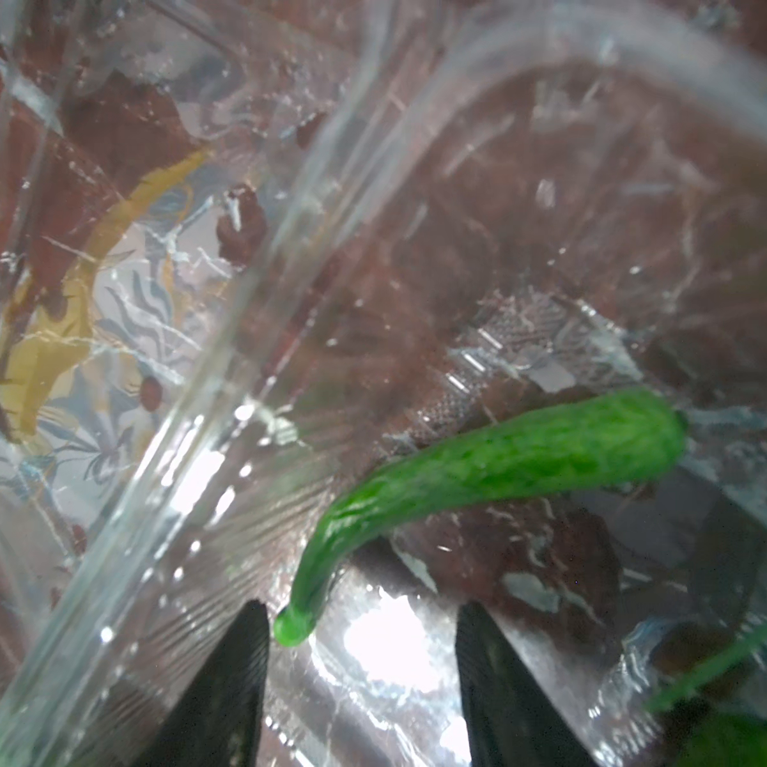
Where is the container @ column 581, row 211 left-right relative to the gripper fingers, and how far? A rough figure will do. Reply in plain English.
Something like 47mm to the right.
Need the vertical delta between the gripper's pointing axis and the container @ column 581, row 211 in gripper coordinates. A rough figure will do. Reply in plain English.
Target offset 76mm up.
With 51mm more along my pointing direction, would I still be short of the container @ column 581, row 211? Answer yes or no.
No.
